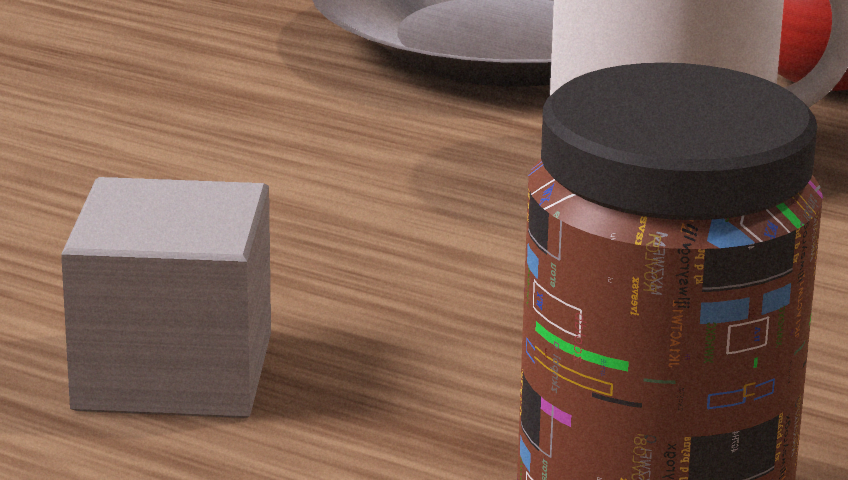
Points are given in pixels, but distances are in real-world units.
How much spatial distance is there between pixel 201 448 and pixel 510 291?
13.2 centimetres

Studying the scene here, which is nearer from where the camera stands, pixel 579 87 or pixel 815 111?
pixel 579 87

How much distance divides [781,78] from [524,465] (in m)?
0.352

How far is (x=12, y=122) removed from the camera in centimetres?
84.2

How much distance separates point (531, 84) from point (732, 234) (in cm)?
35.7

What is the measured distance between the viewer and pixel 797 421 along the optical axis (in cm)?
57.1

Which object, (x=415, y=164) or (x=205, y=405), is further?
(x=415, y=164)

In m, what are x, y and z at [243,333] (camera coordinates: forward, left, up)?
(0.638, 0.049, -0.026)

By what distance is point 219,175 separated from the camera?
802 millimetres

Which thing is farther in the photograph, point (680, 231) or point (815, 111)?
point (815, 111)

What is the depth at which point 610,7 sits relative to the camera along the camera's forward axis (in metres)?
0.753

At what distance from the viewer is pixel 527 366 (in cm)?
57.0

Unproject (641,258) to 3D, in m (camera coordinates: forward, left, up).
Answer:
(0.530, -0.049, -0.004)

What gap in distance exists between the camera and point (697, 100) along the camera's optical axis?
0.555m

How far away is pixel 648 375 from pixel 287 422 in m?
0.141

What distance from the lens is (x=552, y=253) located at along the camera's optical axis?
21.49 inches

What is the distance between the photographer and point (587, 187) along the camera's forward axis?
53.4 cm
